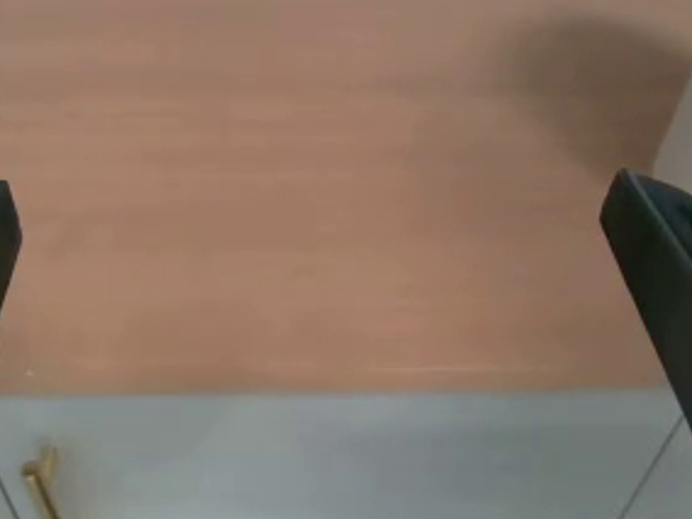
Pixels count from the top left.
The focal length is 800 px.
Of the bench @ 162,108 and the spot at 347,342, which has the smaller depth?
(A) the spot at 347,342
(B) the bench @ 162,108

(A) the spot at 347,342

Of the two, the spot at 459,449 and the spot at 417,35, which one is farther back?
(A) the spot at 417,35
(B) the spot at 459,449

(A) the spot at 417,35

Can you tell how far the spot at 603,498 is from the camera?
(A) 22.3 cm
(B) 74.5 cm
(C) 33.4 cm
(D) 49.9 cm

(D) 49.9 cm

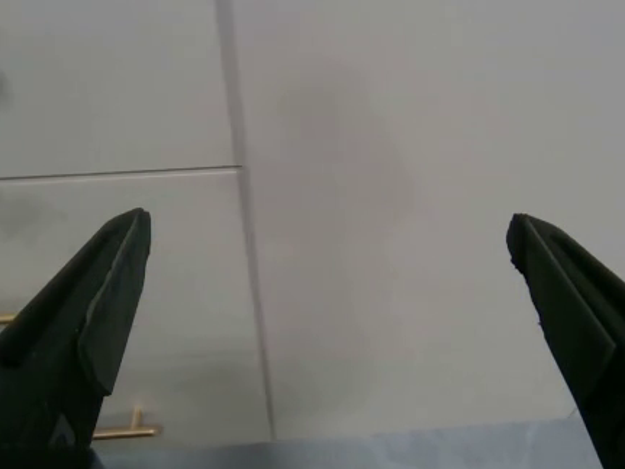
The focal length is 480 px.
Of the drawer fronts @ 39,238 and the spot at 589,23, which has the smaller depth?
(A) the drawer fronts @ 39,238
(B) the spot at 589,23

(B) the spot at 589,23

Can you tell how far the spot at 470,41 is from the camera?
(A) 25.5 cm
(B) 15.6 cm

(A) 25.5 cm

